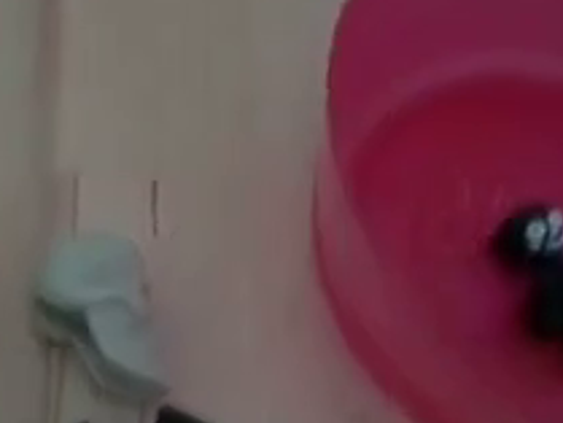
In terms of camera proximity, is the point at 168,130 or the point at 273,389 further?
the point at 168,130

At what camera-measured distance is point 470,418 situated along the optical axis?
153 millimetres

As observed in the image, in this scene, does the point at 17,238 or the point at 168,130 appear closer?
the point at 17,238

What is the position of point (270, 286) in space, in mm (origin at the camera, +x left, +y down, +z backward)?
(3, 15, -182)

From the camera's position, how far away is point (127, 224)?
0.18 metres

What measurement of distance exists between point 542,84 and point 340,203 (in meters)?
0.09

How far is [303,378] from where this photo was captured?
0.17 m

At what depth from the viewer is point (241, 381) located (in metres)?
0.17

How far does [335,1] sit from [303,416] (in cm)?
10.2

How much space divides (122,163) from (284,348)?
0.05 meters

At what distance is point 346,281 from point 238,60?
0.07 metres

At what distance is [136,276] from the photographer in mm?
162

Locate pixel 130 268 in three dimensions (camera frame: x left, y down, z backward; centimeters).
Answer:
(2.8, 1.0, -16.1)

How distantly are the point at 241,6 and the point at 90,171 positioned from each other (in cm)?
5.7

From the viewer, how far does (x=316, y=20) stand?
0.711 ft

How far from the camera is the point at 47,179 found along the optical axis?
18.1 cm

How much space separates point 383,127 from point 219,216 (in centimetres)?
4.2

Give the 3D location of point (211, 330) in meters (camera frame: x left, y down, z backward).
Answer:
(0.014, 0.023, -0.174)

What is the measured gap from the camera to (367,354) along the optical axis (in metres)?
0.17

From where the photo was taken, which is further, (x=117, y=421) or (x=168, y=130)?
(x=168, y=130)

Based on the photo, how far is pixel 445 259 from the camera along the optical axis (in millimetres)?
191
